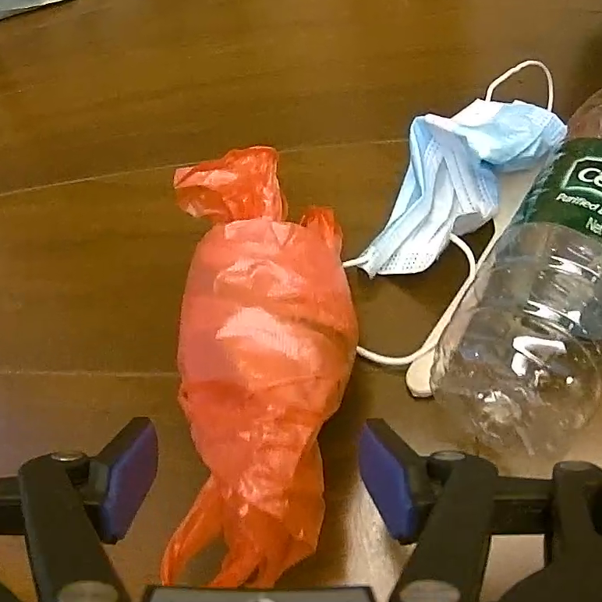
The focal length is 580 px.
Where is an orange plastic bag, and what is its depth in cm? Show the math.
Pixel: (267, 319)
Edge pixels: (178, 364), (350, 370)
Size in the image = √((350 - 178)² + (370 - 364)²) = 172 px
Actual size ≈ 6.1 cm
Depth = focal length × actual size / size in the image = 580 × 6.1 / 172 = 20.6 cm
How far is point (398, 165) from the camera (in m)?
0.297
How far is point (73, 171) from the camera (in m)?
0.373
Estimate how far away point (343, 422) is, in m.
0.224
